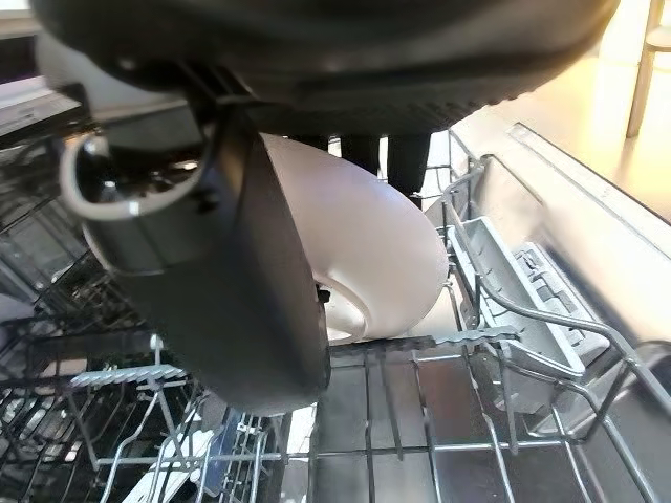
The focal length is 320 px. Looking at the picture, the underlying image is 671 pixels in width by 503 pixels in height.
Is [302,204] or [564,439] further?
[564,439]

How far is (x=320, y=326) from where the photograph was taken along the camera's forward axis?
8.7cm

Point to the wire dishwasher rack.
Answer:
(471, 420)

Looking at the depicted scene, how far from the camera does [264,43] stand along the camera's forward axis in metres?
0.045

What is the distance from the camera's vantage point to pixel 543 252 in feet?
0.947

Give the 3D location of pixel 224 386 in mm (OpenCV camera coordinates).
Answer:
(-25, 29, 74)

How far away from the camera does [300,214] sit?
9.6 centimetres

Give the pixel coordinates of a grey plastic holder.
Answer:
(513, 284)

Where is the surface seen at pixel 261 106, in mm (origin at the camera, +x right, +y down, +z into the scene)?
(-13, -28, 57)

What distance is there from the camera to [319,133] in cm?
7.7

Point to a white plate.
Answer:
(368, 252)

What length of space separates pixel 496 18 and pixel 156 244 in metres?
0.061

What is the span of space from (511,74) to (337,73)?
0.032 metres

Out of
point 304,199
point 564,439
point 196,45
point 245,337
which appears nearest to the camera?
point 196,45

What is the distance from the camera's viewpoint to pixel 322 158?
98mm

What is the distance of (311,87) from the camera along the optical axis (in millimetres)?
52

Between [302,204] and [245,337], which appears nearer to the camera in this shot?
[245,337]

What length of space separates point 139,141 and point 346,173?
6.2 centimetres

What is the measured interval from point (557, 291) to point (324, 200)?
24.9cm

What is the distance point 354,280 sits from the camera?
0.378 feet
